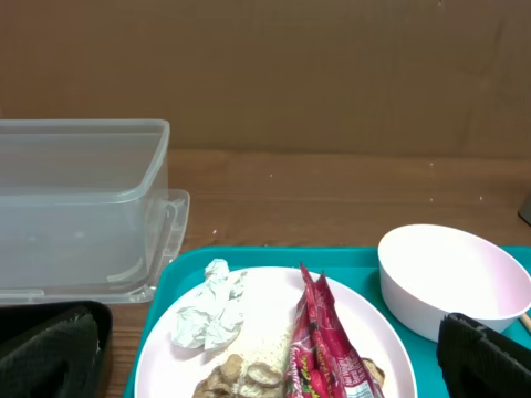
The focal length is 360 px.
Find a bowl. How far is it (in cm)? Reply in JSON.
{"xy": [455, 280], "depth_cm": 33.8}
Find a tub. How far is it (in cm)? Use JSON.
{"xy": [37, 199], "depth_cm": 27.0}
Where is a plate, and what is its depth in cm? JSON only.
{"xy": [268, 292], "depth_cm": 31.7}
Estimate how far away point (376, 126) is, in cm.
59.2
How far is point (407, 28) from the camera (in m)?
0.519
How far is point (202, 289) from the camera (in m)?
0.284
